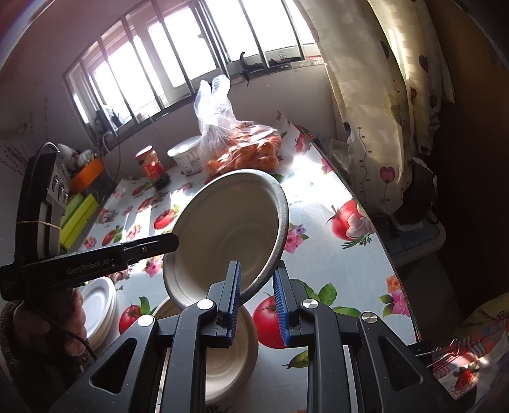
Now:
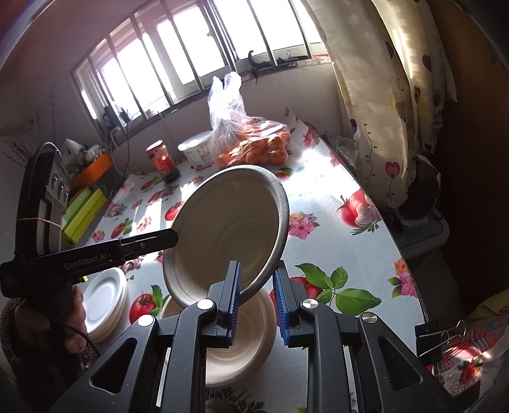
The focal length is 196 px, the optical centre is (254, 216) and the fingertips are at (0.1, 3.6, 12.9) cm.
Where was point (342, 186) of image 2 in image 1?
[333, 195]
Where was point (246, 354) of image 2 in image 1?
[230, 372]
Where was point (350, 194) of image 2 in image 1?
[342, 204]
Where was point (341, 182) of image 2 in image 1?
[333, 190]
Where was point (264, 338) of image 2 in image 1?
[246, 358]
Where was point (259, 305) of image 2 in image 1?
[242, 324]
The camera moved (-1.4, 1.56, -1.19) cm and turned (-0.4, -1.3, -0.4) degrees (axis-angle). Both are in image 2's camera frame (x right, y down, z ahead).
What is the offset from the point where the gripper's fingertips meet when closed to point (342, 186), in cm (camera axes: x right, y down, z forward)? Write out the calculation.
Match in image 1: (333, 195)
Lens distortion: small
With the camera's turn undone = (333, 195) rotated by (0.4, 1.3, 0.4) degrees = (338, 194)
Disparity in y = 194 - 186 = 8 px, too small to triangulate
Depth ≈ 30.8 cm
Right of the camera ≈ 15.0 cm
Down from the camera ≈ -5.0 cm
From the fingertips = (right, down, depth) - fingertips = (15.0, -5.0, 30.8) - (0.1, 3.6, 12.9) = (14.9, -8.6, 17.9) cm
Is that point where the fingertips would close? no
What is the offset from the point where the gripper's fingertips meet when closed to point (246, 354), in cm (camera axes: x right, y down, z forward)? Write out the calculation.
Match in image 1: (230, 372)
Lens distortion: too large to triangulate
Depth ≈ 16.7 cm
Right of the camera ≈ -0.8 cm
Down from the camera ≈ 14.4 cm
From the fingertips = (right, down, depth) - fingertips = (-0.8, 14.4, 16.7) - (0.1, 3.6, 12.9) = (-0.9, 10.8, 3.8) cm
Is that point where the fingertips would close? no
